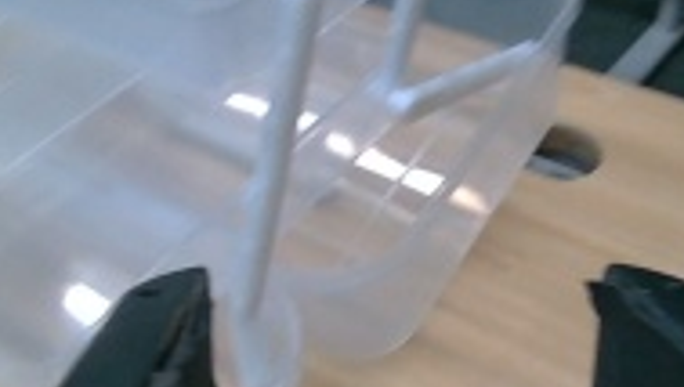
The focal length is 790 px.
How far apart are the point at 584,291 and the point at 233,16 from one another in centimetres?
24.6

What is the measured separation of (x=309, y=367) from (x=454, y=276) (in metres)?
0.086

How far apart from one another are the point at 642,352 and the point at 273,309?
6.08 inches

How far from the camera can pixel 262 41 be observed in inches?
7.91

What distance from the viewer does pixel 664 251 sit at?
1.286 ft

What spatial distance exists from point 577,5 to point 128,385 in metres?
0.296

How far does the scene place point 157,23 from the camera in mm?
200

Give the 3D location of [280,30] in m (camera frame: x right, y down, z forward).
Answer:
(-0.015, -0.040, 0.199)

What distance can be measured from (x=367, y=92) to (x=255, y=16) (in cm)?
5.8

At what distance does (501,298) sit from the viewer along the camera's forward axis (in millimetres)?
373

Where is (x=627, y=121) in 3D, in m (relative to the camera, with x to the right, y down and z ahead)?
(0.169, -0.042, 0.472)

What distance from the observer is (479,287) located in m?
0.378

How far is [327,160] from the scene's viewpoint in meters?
0.247

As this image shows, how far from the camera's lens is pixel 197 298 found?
92 mm

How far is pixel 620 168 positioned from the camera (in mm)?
441

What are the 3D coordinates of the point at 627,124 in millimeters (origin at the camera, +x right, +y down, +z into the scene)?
(169, -40, 470)

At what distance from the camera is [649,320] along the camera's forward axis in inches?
3.24
